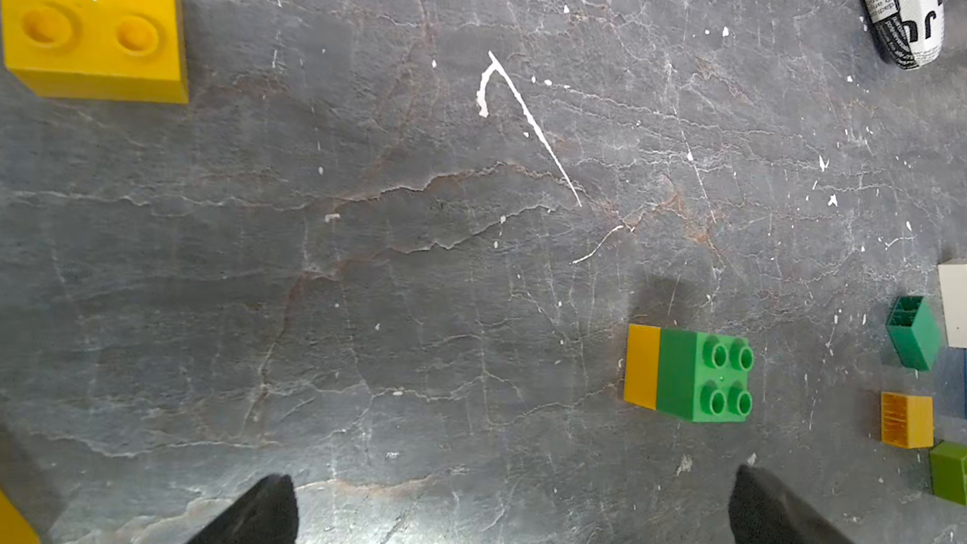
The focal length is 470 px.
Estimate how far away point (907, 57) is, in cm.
33.5
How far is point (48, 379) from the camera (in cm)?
11.5
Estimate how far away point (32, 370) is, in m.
0.114
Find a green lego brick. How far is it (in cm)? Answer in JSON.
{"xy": [704, 393], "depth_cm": 17.4}
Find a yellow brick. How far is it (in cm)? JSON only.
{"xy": [90, 4], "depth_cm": 10.9}
